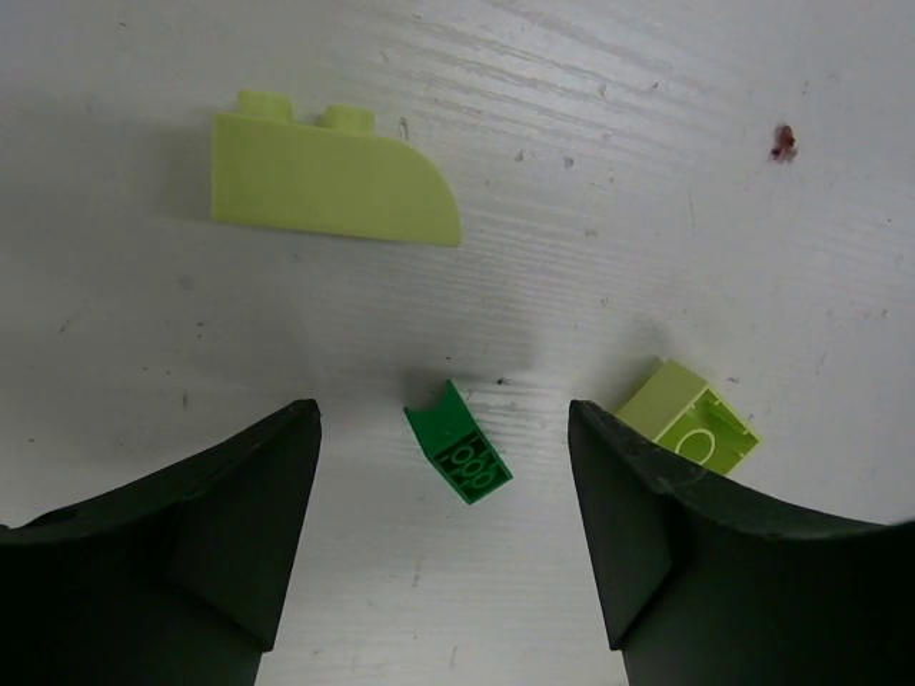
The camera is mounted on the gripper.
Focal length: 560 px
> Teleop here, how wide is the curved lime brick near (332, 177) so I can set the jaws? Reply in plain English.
Roughly 0.9 inches.
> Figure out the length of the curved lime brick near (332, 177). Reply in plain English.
I'd put the curved lime brick near (332, 177) at 1.7 inches.
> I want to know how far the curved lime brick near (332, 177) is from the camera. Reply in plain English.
Roughly 4.1 inches from the viewpoint.
